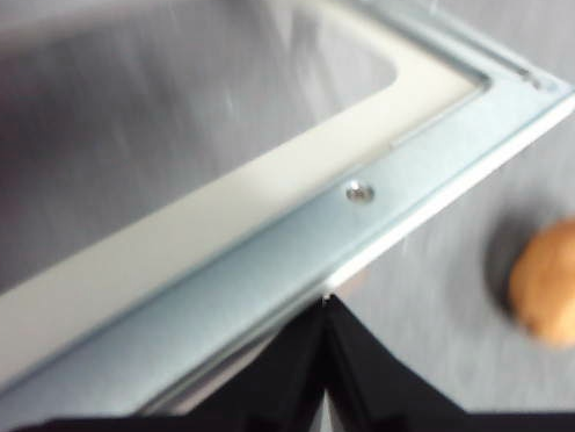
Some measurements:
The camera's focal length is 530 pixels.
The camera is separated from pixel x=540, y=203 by 0.33 m.
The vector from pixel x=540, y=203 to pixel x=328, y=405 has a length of 0.27 m.
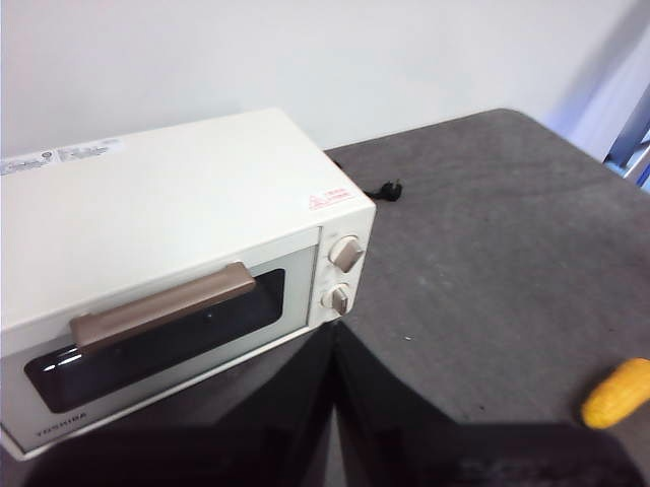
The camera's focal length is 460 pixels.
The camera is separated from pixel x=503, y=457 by 0.05 m.
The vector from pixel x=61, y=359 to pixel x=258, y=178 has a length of 0.23 m.
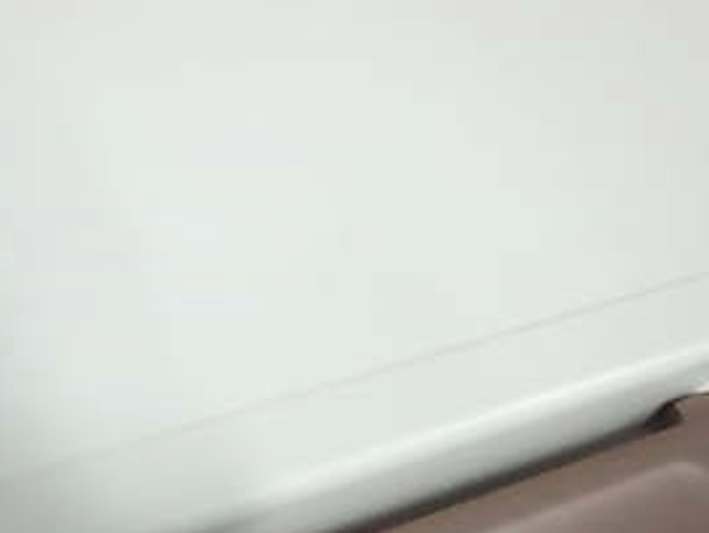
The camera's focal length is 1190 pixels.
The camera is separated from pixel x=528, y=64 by 0.22 m.
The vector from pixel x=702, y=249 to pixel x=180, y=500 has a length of 0.10 m.
